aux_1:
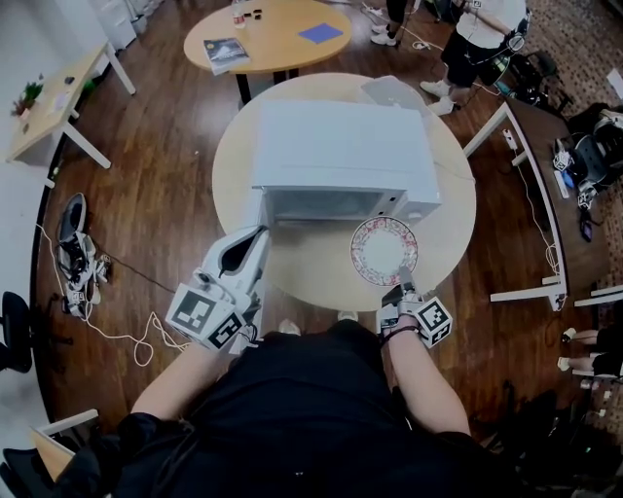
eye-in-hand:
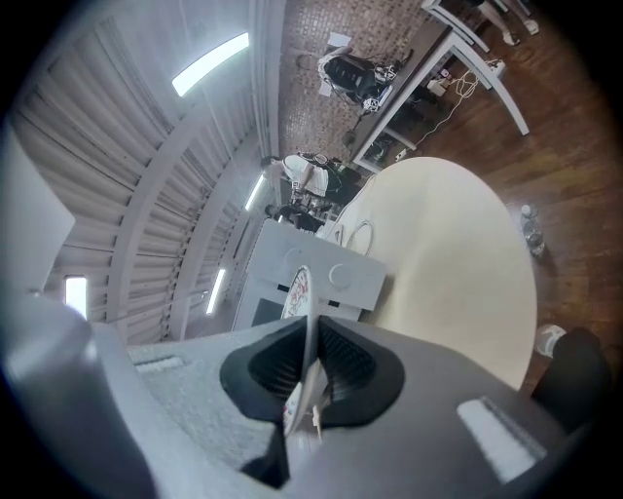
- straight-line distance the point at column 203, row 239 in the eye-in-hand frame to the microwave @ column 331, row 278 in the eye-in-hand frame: 306 cm.
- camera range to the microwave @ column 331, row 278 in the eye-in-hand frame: 24 cm.
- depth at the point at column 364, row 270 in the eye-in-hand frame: 25 cm.
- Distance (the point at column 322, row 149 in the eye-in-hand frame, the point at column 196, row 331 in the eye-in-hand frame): 552 cm.
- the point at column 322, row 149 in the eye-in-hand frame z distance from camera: 317 cm.
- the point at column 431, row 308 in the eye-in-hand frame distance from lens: 17 cm.
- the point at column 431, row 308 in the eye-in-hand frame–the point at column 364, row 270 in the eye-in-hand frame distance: 12 cm.
